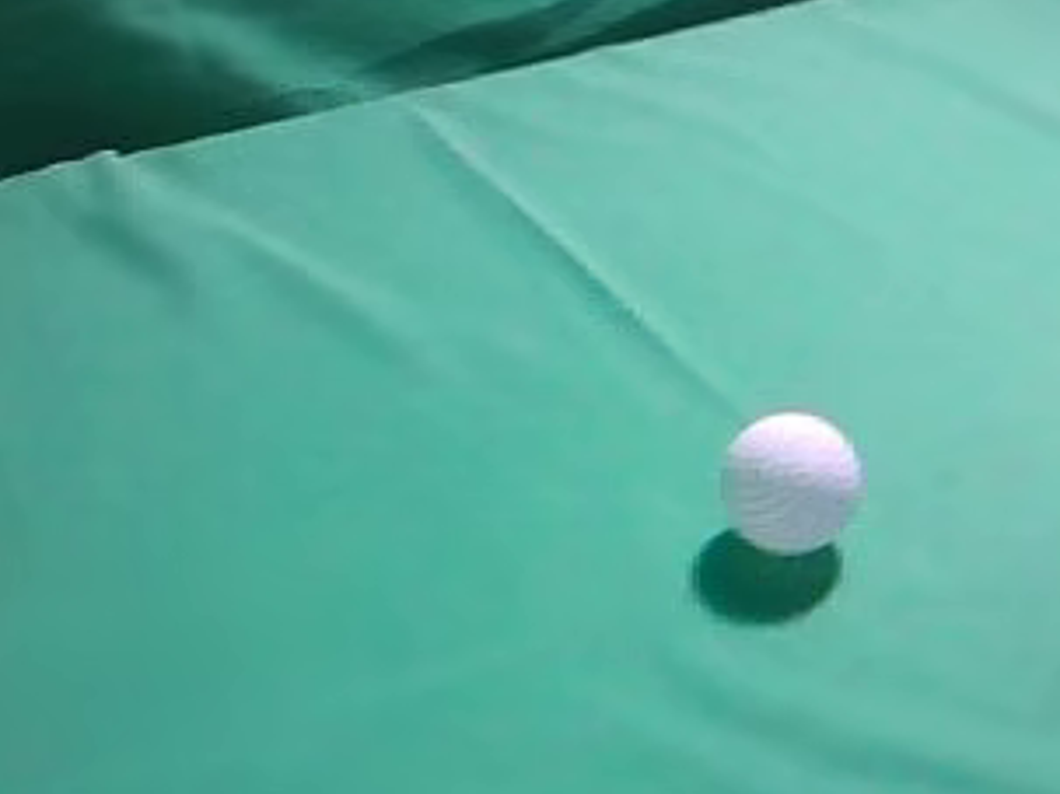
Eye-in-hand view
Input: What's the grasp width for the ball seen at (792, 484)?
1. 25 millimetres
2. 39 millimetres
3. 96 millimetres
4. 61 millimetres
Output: 2. 39 millimetres
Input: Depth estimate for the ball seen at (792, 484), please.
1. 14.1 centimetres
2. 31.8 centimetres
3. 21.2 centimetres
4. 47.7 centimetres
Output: 4. 47.7 centimetres
